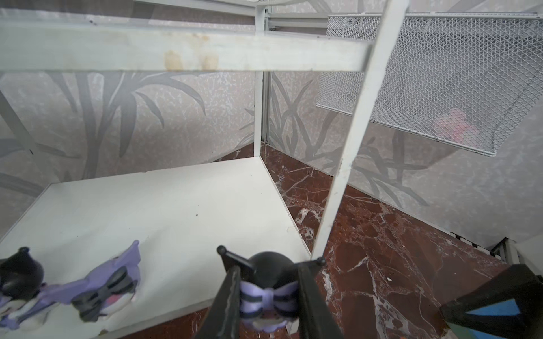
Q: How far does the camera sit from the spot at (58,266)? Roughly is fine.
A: It's roughly 0.17 metres from the lens.
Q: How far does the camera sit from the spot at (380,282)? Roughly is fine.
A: It's roughly 0.34 metres from the lens.
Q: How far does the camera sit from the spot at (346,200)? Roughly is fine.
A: It's roughly 0.50 metres from the lens.
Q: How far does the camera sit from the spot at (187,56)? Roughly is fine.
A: It's roughly 0.07 metres from the lens.
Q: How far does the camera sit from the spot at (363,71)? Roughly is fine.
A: It's roughly 0.09 metres from the lens.
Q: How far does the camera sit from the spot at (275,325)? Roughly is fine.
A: It's roughly 0.09 metres from the lens.
